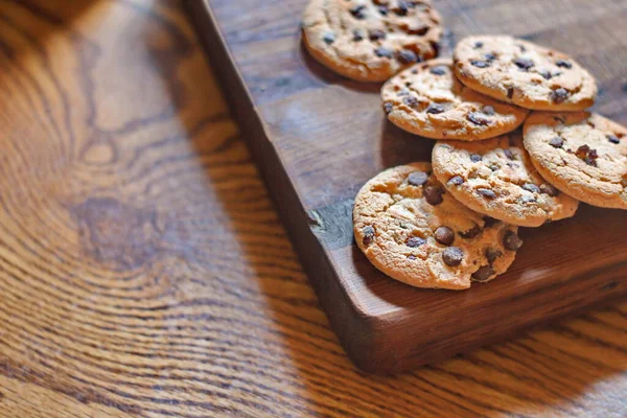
What would a ruler say the cookie @ [428, 232] is, lengthwise? (Unit: inches) Return JSON.
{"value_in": 2.4}
